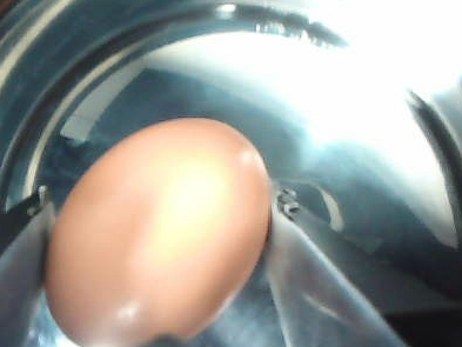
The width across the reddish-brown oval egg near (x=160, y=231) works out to 5.6 cm.
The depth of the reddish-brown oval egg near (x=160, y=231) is 10.3 cm.
